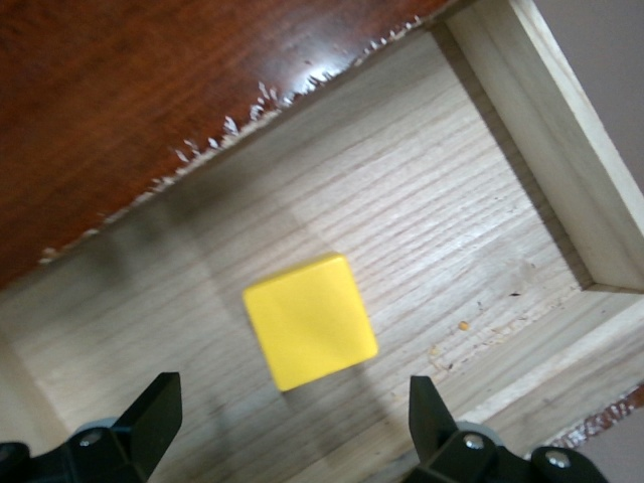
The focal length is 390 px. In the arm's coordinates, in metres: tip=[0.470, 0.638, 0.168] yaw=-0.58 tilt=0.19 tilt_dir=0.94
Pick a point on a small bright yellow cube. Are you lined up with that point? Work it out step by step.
Small bright yellow cube: pixel (307, 312)
Where the gripper would land: (299, 378)
Gap right in the image ≈ 0.004 m
Gap up in the image ≈ 0.029 m
Image right, in the arm's axes = (cos(yaw), sin(yaw)) = (cos(-0.58), sin(-0.58)) = (0.836, -0.548)
Image up, in the arm's axes = (-sin(yaw), cos(yaw)) = (0.548, 0.836)
Move = gap right × image right + gap up × image up = 0.004 × (0.836, -0.548) + 0.029 × (0.548, 0.836) = (0.019, 0.022) m
Goal = tip + move = (0.470, 0.638) + (0.019, 0.022) = (0.489, 0.660) m
Length of the move = √(0.019² + 0.022²) = 0.029 m
Lined up (within 0.02 m)? 0.029 ≥ 0.02, so no
